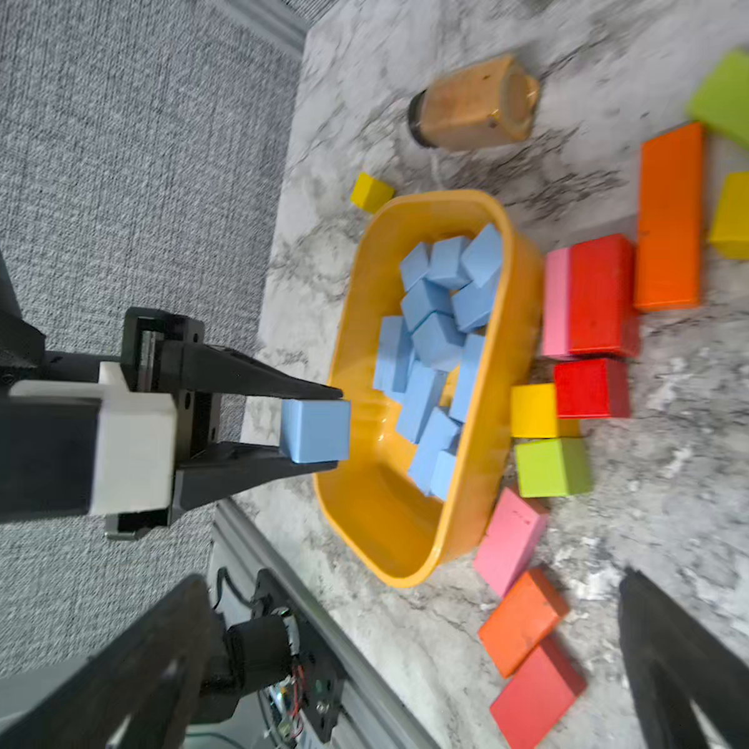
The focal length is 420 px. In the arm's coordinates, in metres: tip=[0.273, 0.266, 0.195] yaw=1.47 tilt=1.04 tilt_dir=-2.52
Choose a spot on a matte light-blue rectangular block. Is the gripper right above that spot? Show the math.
Matte light-blue rectangular block: at (486, 251)
Where the gripper would land: (685, 533)
Gap right in the picture ~ -0.077 m
Gap up in the picture ~ 0.159 m
Picture right, in the arm's axes = (cos(yaw), sin(yaw)) = (cos(1.47), sin(1.47)) = (0.101, 0.995)
Picture up, in the arm's axes = (-sin(yaw), cos(yaw)) = (-0.995, 0.101)
Move = gap right * picture right + gap up * picture up = -0.077 * (0.101, 0.995) + 0.159 * (-0.995, 0.101) = (-0.166, -0.061) m
Target = tip + move = (0.273, 0.266) + (-0.166, -0.061) = (0.107, 0.205) m
Length of the move = sqrt((-0.166)**2 + (-0.061)**2) = 0.177 m
Lined up (within 0.02 m)? 0.177 >= 0.02, so no
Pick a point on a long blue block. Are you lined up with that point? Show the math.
Long blue block: at (427, 381)
Where the gripper would land: (685, 533)
Gap right in the picture ~ -0.170 m
Gap up in the picture ~ 0.096 m
Picture right, in the arm's axes = (cos(yaw), sin(yaw)) = (cos(1.47), sin(1.47)) = (0.101, 0.995)
Picture up, in the arm's axes = (-sin(yaw), cos(yaw)) = (-0.995, 0.101)
Move = gap right * picture right + gap up * picture up = -0.170 * (0.101, 0.995) + 0.096 * (-0.995, 0.101) = (-0.113, -0.159) m
Target = tip + move = (0.273, 0.266) + (-0.113, -0.159) = (0.160, 0.107) m
Length of the move = sqrt((-0.113)**2 + (-0.159)**2) = 0.195 m
Lined up (within 0.02 m)? 0.195 >= 0.02, so no
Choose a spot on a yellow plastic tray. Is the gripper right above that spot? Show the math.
Yellow plastic tray: at (407, 532)
Where the gripper would land: (685, 533)
Gap right in the picture ~ -0.194 m
Gap up in the picture ~ -0.016 m
Picture right, in the arm's axes = (cos(yaw), sin(yaw)) = (cos(1.47), sin(1.47)) = (0.101, 0.995)
Picture up, in the arm's axes = (-sin(yaw), cos(yaw)) = (-0.995, 0.101)
Move = gap right * picture right + gap up * picture up = -0.194 * (0.101, 0.995) + (-0.016) * (-0.995, 0.101) = (-0.004, -0.195) m
Target = tip + move = (0.273, 0.266) + (-0.004, -0.195) = (0.269, 0.071) m
Length of the move = sqrt((-0.004)**2 + (-0.195)**2) = 0.195 m
Lined up (within 0.02 m)? 0.195 >= 0.02, so no
